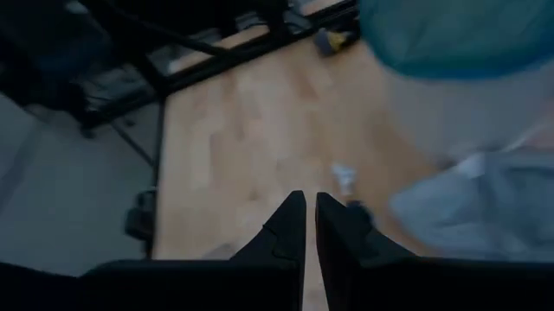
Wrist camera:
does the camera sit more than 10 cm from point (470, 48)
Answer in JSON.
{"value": true}

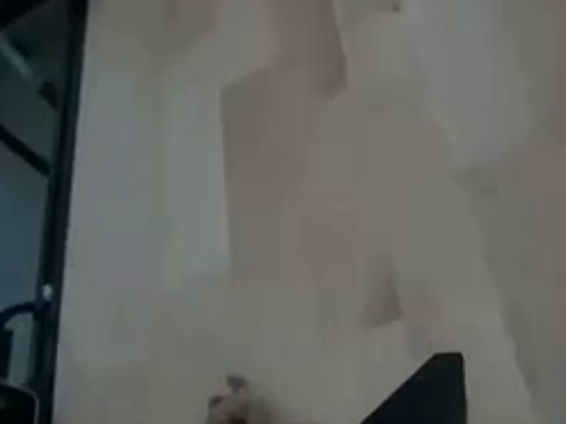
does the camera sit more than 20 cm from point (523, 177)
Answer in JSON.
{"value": true}

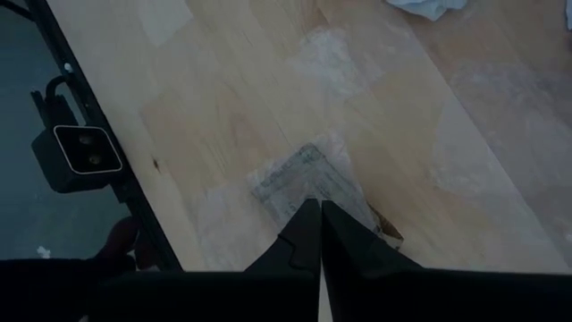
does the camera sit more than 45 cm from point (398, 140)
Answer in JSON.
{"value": false}

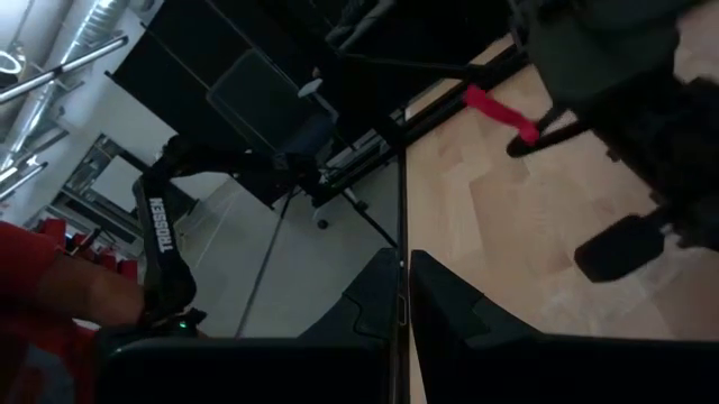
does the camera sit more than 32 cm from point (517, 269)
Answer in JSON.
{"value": true}

